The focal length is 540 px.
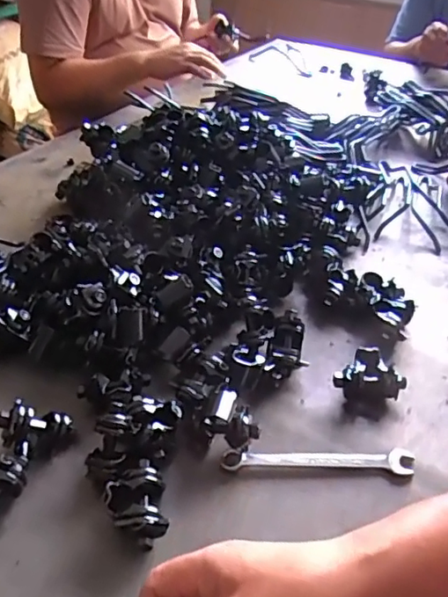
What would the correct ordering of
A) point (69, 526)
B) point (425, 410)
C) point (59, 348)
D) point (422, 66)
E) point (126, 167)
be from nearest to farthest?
point (69, 526) < point (425, 410) < point (59, 348) < point (126, 167) < point (422, 66)

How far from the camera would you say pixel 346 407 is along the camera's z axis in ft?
1.767

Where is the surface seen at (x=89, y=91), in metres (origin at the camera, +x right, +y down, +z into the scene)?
(-0.287, -0.442, 1.145)

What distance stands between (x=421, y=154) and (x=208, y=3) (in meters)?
1.915

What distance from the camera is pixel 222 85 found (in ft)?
3.614

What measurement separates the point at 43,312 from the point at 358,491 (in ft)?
1.192

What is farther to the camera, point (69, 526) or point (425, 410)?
point (425, 410)

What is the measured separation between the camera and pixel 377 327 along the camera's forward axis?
61.1 centimetres

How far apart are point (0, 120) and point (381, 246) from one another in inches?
68.39

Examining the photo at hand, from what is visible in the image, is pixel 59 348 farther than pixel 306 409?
Yes

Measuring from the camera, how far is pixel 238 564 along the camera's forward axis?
0.328 m

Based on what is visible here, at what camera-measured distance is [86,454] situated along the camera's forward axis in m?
0.503

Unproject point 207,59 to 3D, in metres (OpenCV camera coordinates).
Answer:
(-0.033, -0.474, 1.053)

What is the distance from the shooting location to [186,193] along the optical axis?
686mm

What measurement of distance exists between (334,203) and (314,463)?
0.394m

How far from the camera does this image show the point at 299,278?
0.691m

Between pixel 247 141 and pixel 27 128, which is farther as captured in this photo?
pixel 27 128

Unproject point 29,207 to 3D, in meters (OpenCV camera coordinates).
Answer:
(-0.308, -0.145, 0.863)

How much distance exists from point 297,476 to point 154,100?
0.787m

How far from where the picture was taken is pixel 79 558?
43.3 cm

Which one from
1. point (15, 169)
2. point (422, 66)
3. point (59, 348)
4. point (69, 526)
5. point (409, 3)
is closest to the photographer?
point (69, 526)

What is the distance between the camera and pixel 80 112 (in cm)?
119.7

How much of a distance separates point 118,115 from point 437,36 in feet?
2.634
